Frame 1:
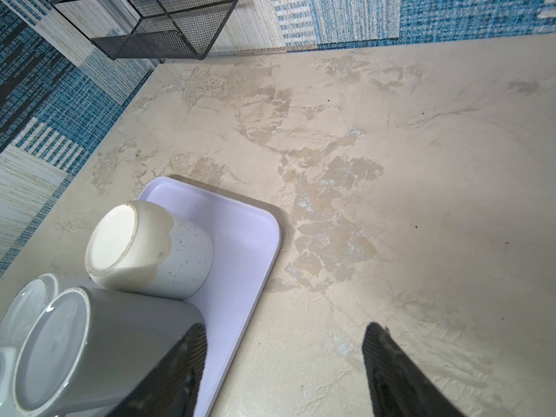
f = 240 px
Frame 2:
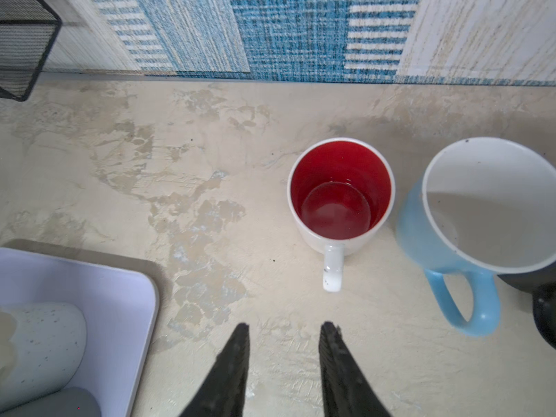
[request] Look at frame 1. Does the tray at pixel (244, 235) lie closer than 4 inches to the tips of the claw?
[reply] no
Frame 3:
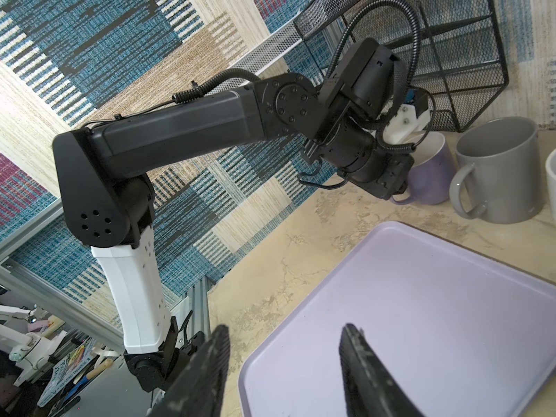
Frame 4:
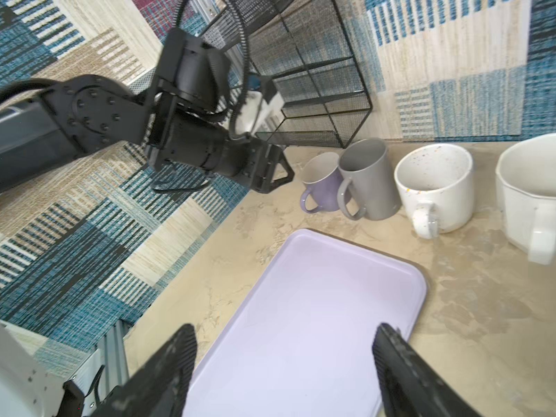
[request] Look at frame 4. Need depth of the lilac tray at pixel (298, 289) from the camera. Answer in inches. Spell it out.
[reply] sixteen inches
